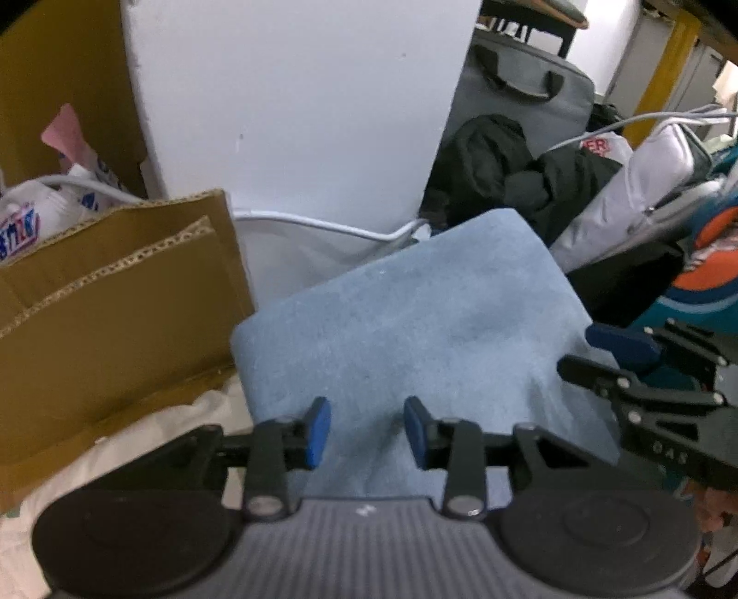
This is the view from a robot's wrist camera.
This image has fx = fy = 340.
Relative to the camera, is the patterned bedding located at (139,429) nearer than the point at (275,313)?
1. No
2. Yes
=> 1.
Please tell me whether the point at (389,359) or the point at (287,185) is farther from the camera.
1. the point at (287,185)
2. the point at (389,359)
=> 1.
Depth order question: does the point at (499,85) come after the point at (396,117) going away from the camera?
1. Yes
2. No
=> 1.
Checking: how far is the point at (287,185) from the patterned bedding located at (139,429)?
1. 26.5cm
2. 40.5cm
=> 1.
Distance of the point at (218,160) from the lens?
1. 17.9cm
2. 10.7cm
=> 1.
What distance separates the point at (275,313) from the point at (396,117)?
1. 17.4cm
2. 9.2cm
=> 1.
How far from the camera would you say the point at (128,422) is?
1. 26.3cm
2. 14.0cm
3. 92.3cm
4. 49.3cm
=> 1.
